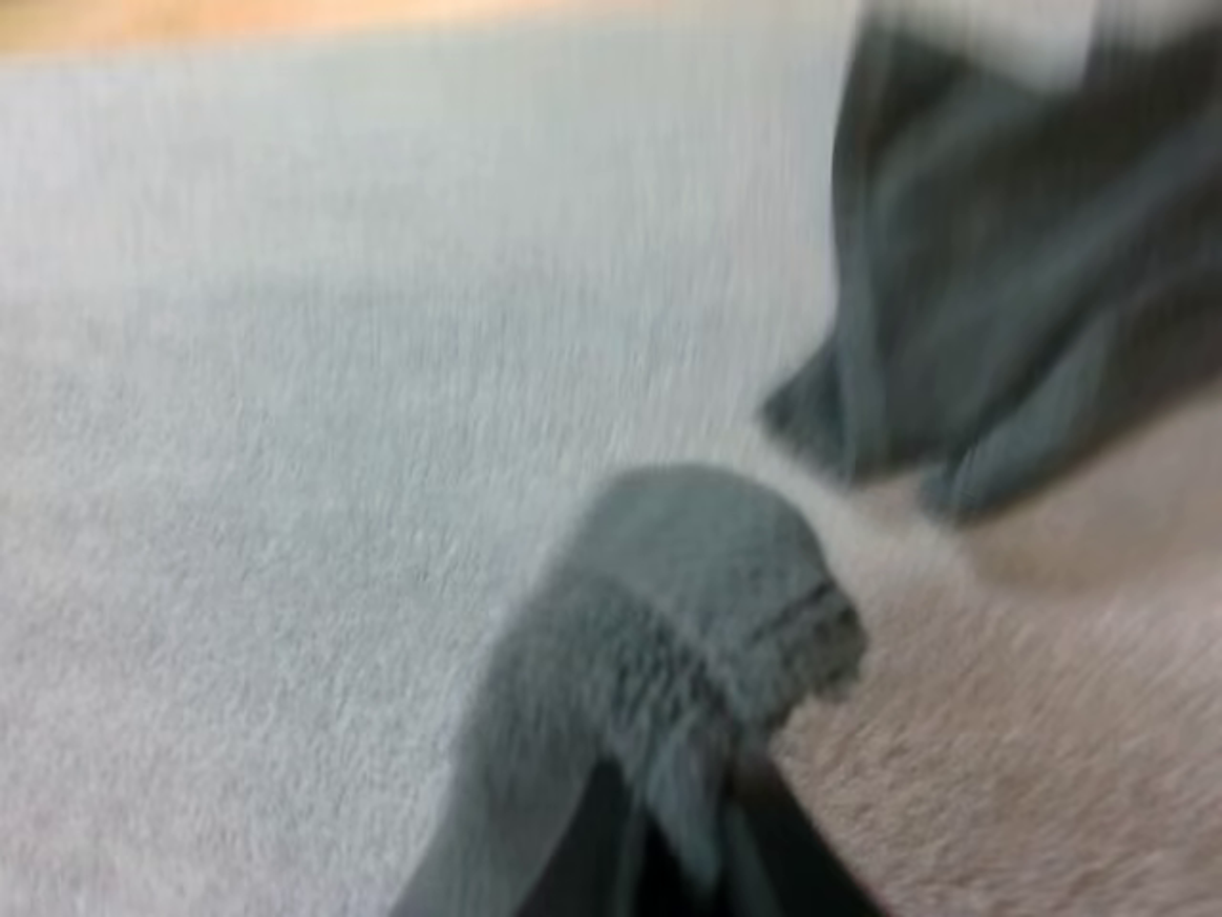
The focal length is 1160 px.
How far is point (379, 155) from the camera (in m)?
0.497
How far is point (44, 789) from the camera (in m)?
0.411
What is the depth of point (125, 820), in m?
0.399
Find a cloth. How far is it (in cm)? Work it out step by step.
Position in the image: (1028, 237)
Opposite edges: (991, 511), (996, 74)
Size in pixels = √((996 − 991)² + (511 − 74)²) = 437 px
Actual size ≈ 14.4 cm
Depth = focal length × actual size ÷ size in pixels = 1160 × 14.4 ÷ 437 = 38.2 cm
